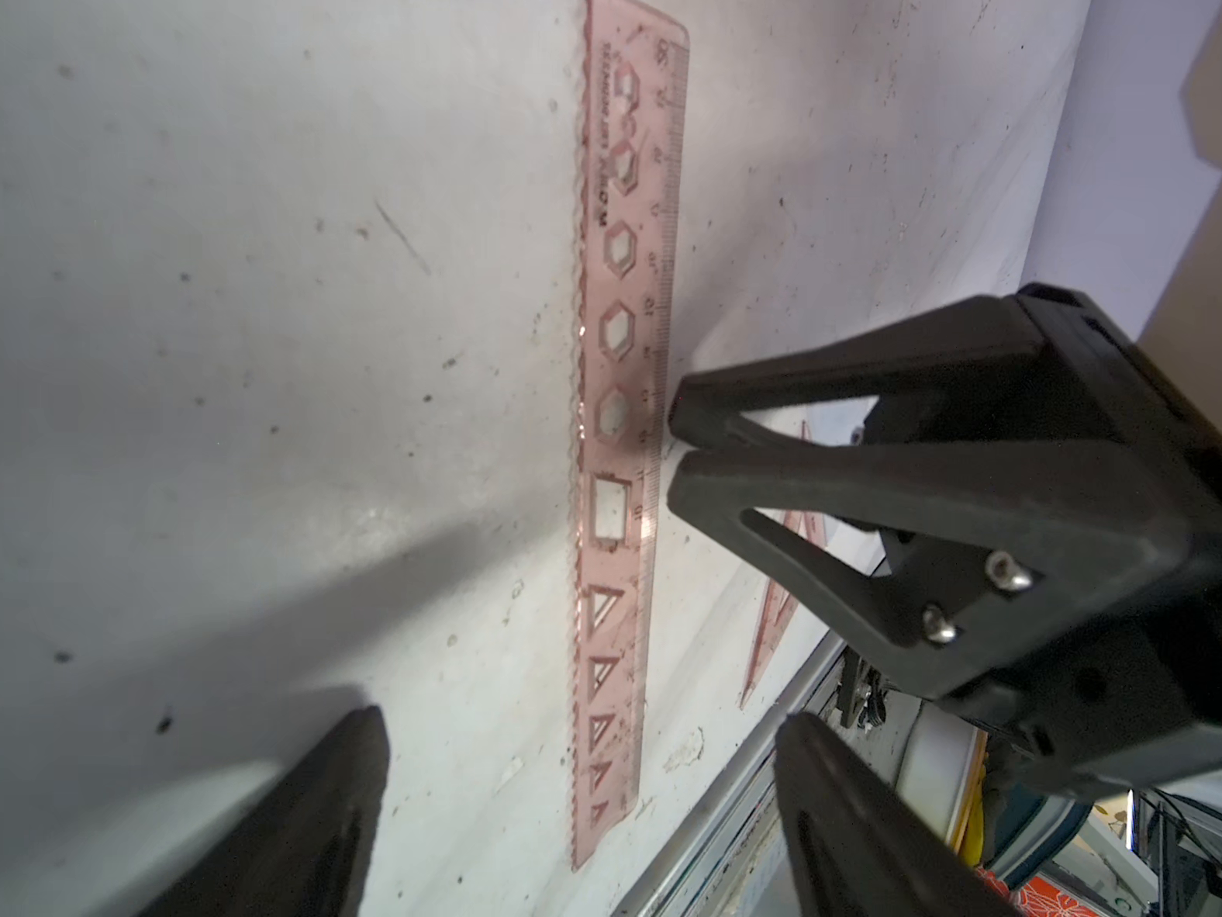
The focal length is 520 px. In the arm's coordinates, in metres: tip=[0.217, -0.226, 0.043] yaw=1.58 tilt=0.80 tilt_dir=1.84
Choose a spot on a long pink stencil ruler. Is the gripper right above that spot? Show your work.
Long pink stencil ruler: at (620, 437)
Going straight down, the gripper lands at: (492, 660)
Gap right in the picture ≈ 0.039 m
Gap up in the picture ≈ 0.041 m
Picture right, in the arm's axes = (cos(yaw), sin(yaw)) = (cos(1.58), sin(1.58)) = (-0.009, 1.000)
Picture up, in the arm's axes = (-sin(yaw), cos(yaw)) = (-1.000, -0.009)
Move = gap right * picture right + gap up * picture up = 0.039 * (-0.009, 1.000) + 0.041 * (-1.000, -0.009) = (-0.041, 0.039) m
Target = tip + move = (0.217, -0.226) + (-0.041, 0.039) = (0.176, -0.187) m
Distance to move = sqrt((-0.041)^2 + 0.039^2) = 0.057 m
Lined up (within 0.02 m)? 0.057 >= 0.02, so no
